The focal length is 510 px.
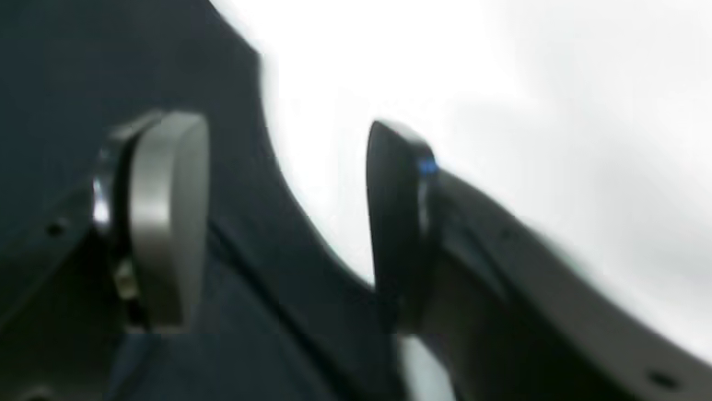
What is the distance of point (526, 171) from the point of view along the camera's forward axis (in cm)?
19.4

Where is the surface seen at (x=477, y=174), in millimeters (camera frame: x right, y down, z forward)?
(45, -10, 200)

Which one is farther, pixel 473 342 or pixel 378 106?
pixel 378 106

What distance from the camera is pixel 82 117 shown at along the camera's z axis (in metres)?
0.287

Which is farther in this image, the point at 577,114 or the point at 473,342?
the point at 577,114

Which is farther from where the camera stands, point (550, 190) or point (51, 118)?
point (51, 118)

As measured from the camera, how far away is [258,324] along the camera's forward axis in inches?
8.90

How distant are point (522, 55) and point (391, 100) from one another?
51mm

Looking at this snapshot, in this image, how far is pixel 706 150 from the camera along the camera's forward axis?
0.176m

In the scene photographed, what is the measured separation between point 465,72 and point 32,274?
0.176 meters

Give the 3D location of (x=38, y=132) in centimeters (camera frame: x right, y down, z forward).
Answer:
(-20.6, -4.4, 30.1)

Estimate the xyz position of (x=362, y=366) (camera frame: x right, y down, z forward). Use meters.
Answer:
(0.002, 0.067, 0.207)

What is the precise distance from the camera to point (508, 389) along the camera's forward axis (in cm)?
7.4

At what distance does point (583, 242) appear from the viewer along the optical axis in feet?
0.606

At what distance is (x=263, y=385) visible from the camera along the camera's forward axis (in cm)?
22.2

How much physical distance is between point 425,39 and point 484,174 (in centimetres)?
6.1

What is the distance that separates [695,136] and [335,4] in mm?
145

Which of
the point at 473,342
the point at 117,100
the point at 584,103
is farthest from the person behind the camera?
the point at 117,100

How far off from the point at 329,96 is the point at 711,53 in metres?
0.133

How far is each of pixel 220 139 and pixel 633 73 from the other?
17.1cm

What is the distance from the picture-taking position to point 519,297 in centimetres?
7.1

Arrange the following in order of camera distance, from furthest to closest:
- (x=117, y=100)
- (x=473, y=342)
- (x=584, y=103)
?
(x=117, y=100) > (x=584, y=103) > (x=473, y=342)

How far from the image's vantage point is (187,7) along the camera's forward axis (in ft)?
0.863
